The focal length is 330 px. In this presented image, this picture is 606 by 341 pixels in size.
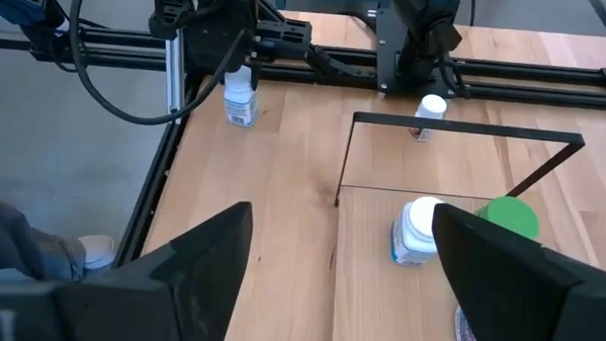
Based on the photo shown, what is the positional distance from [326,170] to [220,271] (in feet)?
1.290

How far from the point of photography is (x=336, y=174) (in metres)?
0.465

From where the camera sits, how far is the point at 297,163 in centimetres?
47.4

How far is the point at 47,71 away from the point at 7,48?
26.9 centimetres

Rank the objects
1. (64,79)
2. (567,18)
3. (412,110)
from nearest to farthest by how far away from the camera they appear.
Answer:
(412,110) < (64,79) < (567,18)

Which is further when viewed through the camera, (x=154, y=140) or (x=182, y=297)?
(x=154, y=140)

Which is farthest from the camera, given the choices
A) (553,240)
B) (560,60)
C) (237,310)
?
(560,60)

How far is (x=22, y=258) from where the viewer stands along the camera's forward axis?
37.75 inches

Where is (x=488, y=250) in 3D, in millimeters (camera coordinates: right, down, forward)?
(45, 19, 78)

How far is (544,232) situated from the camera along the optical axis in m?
0.422

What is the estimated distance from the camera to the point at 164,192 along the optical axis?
1.477 feet

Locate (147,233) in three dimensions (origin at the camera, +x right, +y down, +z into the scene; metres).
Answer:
(-0.201, 0.081, 0.426)

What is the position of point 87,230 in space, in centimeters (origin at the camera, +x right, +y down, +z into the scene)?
(-84.2, 23.3, 129.0)

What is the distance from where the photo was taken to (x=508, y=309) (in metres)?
0.072

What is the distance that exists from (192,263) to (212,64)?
1.138ft

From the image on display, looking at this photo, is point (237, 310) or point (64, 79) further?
point (64, 79)

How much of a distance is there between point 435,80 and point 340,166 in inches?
8.65

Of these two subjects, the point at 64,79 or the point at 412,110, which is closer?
the point at 412,110

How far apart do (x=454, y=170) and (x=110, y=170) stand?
1.421 metres

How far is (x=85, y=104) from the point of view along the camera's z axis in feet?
5.277

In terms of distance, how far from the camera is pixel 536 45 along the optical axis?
23.58 inches

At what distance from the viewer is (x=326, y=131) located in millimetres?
503

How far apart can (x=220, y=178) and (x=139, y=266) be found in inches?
15.87
